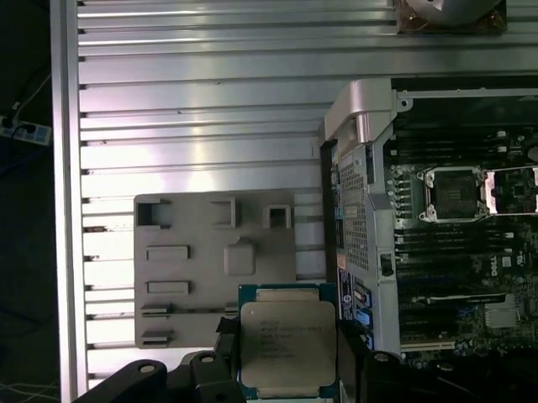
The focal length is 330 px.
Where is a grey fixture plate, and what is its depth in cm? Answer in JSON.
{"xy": [184, 278], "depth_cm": 44.8}
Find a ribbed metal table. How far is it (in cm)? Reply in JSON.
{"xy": [192, 92], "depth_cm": 46.5}
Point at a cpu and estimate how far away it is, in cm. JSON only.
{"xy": [288, 344], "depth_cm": 14.3}
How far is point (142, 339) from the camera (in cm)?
42.2
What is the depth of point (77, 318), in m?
0.449
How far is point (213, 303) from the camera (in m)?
0.450
